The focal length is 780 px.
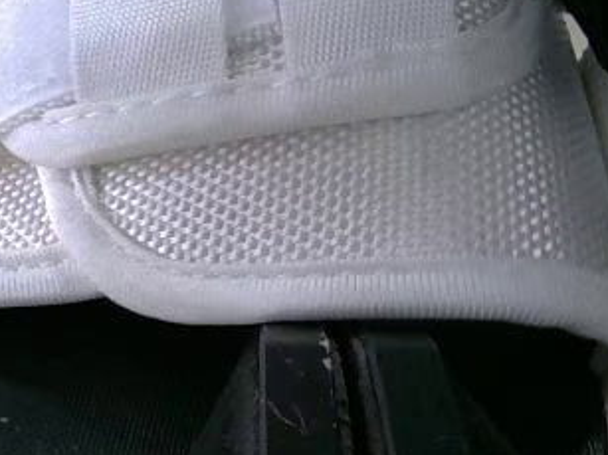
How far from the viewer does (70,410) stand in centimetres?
9.8

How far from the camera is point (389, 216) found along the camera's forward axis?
8.5 centimetres

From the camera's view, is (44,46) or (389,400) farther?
(44,46)

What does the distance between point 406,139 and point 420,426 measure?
0.116ft

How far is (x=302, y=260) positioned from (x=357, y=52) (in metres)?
0.025

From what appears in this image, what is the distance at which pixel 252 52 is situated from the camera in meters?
0.090

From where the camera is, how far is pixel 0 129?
0.321ft

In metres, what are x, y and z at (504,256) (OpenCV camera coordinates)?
(0.021, 0.003, 0.085)

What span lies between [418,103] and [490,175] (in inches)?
0.45

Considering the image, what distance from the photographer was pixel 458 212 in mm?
86

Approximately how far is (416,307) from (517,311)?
0.011 m

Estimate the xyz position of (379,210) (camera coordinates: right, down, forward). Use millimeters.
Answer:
(8, -2, 86)

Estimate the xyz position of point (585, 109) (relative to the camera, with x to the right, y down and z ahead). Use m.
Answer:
(0.035, -0.015, 0.101)

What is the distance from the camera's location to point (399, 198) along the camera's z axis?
86 mm

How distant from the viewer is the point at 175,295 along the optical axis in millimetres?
86

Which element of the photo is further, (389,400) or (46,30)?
(46,30)

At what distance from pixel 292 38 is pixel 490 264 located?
34mm

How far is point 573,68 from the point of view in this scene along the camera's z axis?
0.103 m

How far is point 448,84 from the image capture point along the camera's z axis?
90mm

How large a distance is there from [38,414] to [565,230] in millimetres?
68
